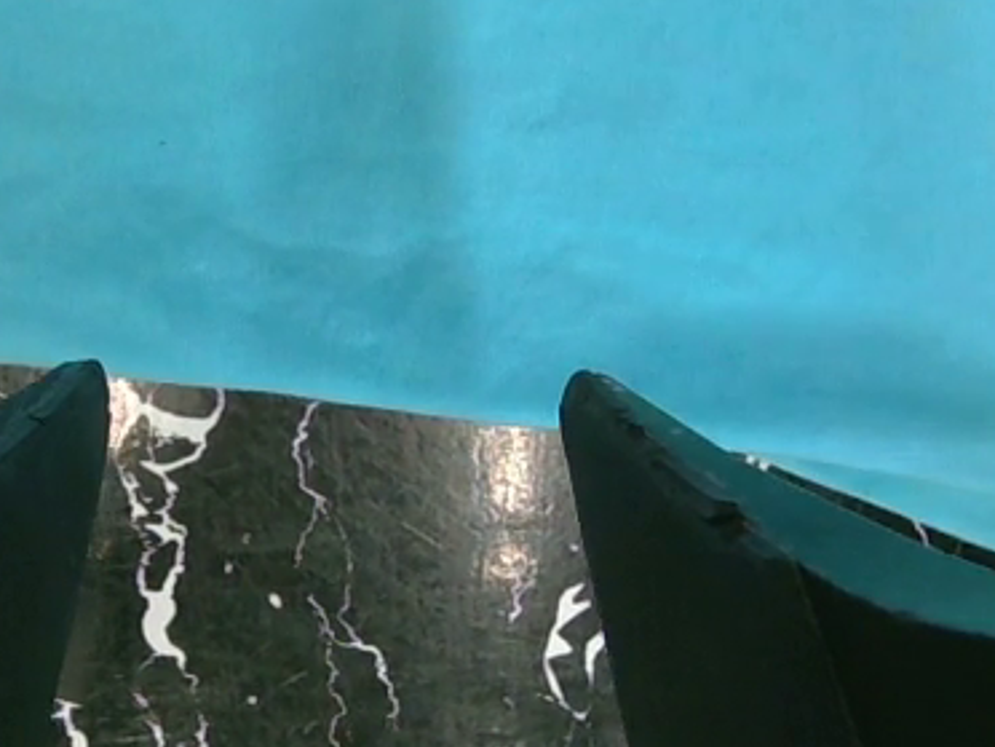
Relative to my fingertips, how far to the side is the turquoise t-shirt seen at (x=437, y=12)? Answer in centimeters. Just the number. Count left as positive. -2.1
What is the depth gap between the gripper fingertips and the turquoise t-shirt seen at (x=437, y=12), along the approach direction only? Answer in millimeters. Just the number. 116
